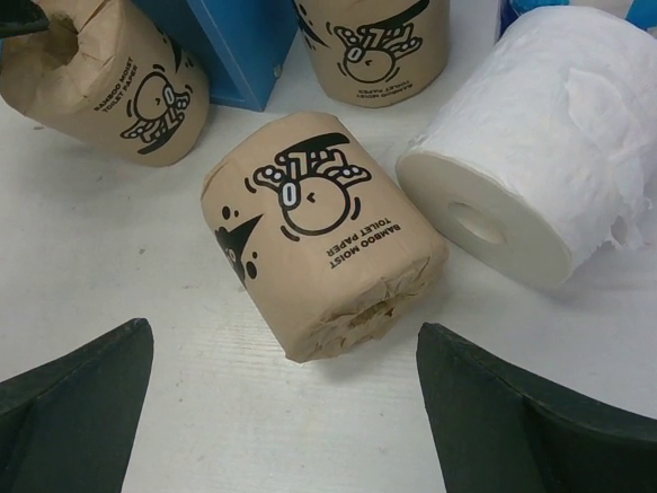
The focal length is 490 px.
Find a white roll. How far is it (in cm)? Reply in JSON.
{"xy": [540, 157], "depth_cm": 21.8}
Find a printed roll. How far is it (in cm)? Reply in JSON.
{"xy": [320, 230], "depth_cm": 24.4}
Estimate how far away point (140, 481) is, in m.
0.335
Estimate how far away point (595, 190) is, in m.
0.220
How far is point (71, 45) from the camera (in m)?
0.324
